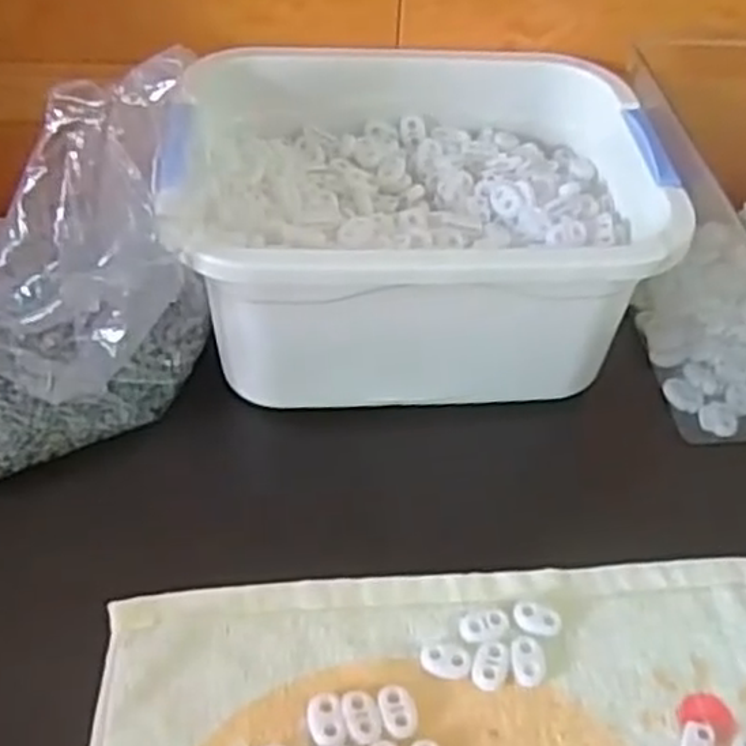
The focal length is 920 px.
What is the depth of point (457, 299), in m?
0.447
